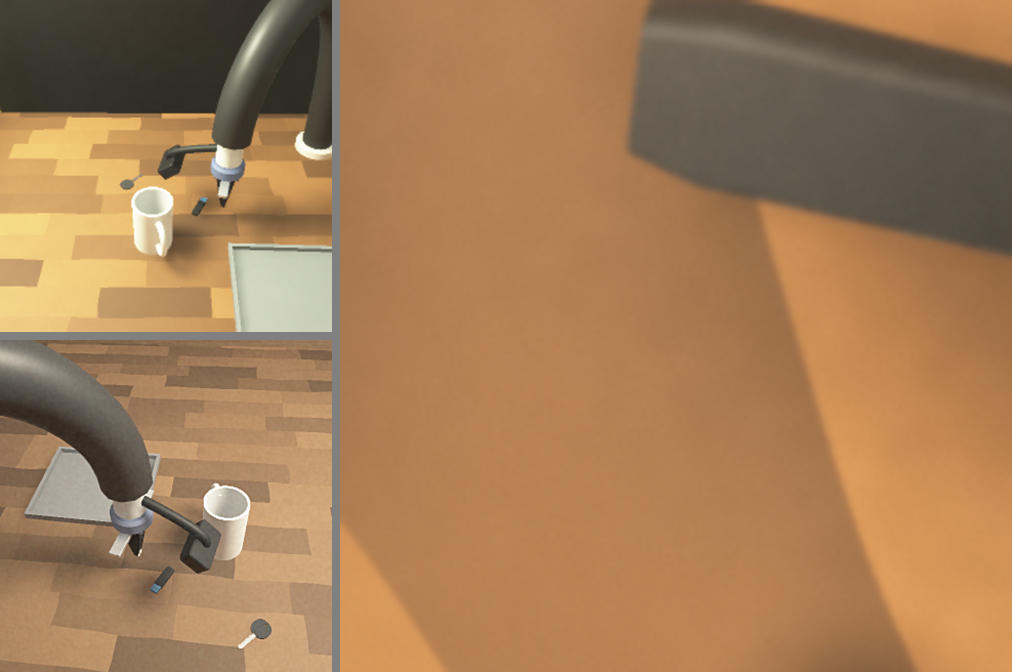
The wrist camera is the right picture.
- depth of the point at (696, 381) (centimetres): 12.6
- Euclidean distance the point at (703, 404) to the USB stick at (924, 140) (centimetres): 3.9
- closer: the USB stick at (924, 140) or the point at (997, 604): USB stick at (924, 140)
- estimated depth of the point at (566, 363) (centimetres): 12.7
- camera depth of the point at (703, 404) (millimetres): 128
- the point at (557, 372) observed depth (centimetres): 12.8
